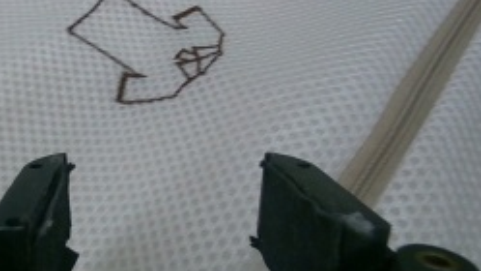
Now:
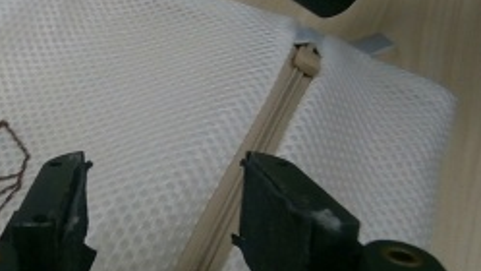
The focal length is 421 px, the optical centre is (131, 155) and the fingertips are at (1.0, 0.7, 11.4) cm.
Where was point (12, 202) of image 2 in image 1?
[218, 62]
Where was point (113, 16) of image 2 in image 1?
out of view
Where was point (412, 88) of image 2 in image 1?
out of view
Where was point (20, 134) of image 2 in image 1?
[213, 17]
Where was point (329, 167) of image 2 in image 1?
out of view
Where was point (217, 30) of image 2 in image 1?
out of view
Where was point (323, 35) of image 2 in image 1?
out of view
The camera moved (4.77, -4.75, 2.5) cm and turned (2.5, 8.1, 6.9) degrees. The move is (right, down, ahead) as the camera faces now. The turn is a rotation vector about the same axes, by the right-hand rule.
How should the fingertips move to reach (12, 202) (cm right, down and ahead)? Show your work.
Match in image 1: (218, 62)
Lens distortion: small
With the camera's turn undone = (218, 62) rotated by (-2.5, -8.1, -6.9) degrees = (147, 77)
Parallax in x = 147 - 12 = 135 px
Pixels from centre = 147 - 131 = 16 px
Depth = (focal length · move right - pixels from centre · move ahead) / parallax = (421 · 4.77 - 16 · 2.5) / 135 = (2008.17 - 40) / 135 = 1968.17 / 135 = 14.6 cm
Right of the camera = (x - centre x) · depth / focal length = (12 - 131) · 14.6 / 421 = -4.1 cm
Down from the camera = (y - centre y) · depth / focal length = (202 - 155) · 14.6 / 421 = 1.6 cm
From the fingertips = (right, down, depth) - fingertips = (-4.1, 1.6, 14.6) - (1.0, 0.7, 11.4) = (-5.1, 0.9, 3.2) cm
Between the fingers? no
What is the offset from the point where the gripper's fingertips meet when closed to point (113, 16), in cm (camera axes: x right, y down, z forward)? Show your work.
Match in image 1: out of view, so can't triangulate
Depth ≈ 21.5 cm
Right of the camera = (x - centre x) · depth / focal length = (113 - 131) · 21.5 / 421 = -0.9 cm
Down from the camera = (y - centre y) · depth / focal length = (16 - 155) · 21.5 / 421 = -7.1 cm
From the fingertips = (right, down, depth) - fingertips = (-0.9, -7.1, 21.5) - (1.0, 0.7, 11.4) = (-1.9, -7.8, 10.1) cm
Between the fingers? no
